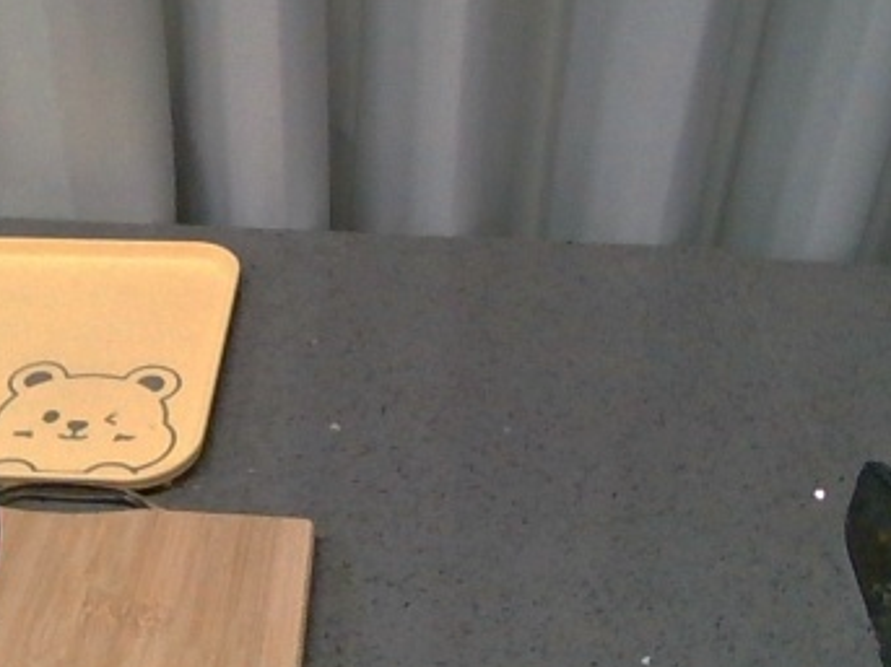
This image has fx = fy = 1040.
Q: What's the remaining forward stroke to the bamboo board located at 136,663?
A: Roughly 7.5 inches.
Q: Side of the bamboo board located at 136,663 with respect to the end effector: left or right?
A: Left.
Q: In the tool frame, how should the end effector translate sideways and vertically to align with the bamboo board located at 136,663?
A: Left: 3.1 inches, down: 10.4 inches.
